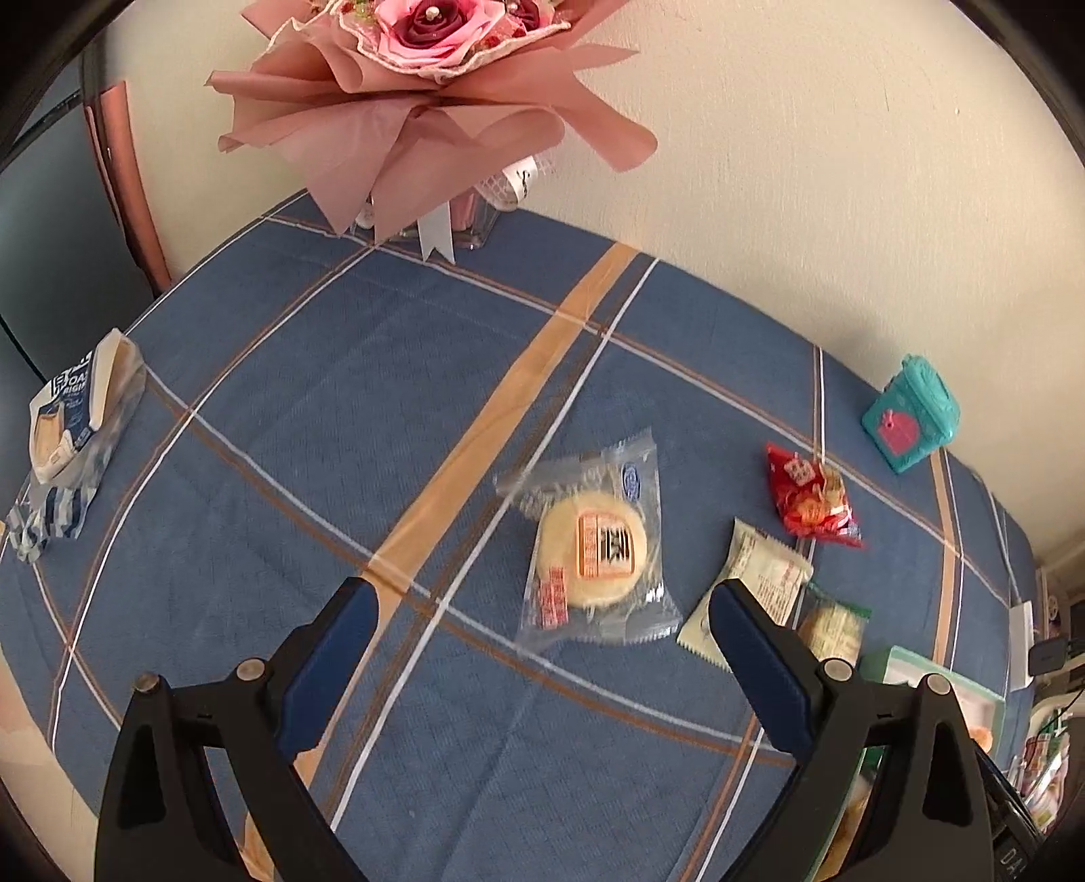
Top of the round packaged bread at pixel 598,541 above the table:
0.051 m.
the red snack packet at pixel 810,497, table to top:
0.048 m.
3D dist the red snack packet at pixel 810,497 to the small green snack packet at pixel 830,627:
0.083 m.
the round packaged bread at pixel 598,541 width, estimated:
0.049 m.
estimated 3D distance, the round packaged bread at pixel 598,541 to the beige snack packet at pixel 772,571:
0.122 m.
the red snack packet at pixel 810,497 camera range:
0.218 m.
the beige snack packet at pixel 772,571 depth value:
0.214 m.
